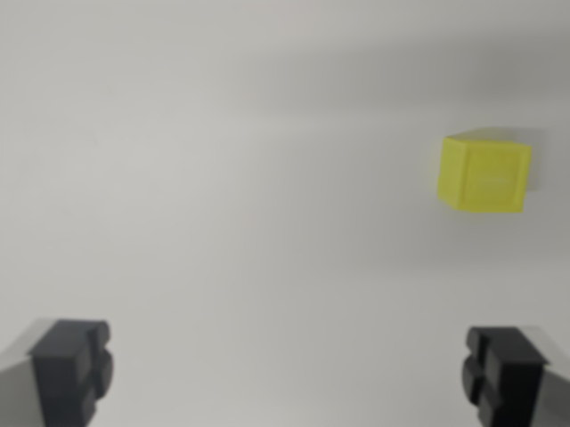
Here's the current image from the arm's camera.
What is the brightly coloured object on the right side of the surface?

It is a yellow cube.

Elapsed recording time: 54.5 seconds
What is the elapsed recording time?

The elapsed recording time is 54.5 seconds.

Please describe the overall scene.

The photo shows a plain, pale grey surface with a single yellow cube resting towards the upper right. Two dark gripper fingers extend into view from the lower left and lower right corners. Soft shadows fall across parts of the surface.

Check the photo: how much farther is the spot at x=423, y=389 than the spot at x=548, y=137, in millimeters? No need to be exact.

68 mm

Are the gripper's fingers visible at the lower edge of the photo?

Yes, two dark gripper fingers are visible in the lower corners.

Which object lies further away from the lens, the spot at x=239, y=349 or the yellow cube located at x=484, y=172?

the spot at x=239, y=349

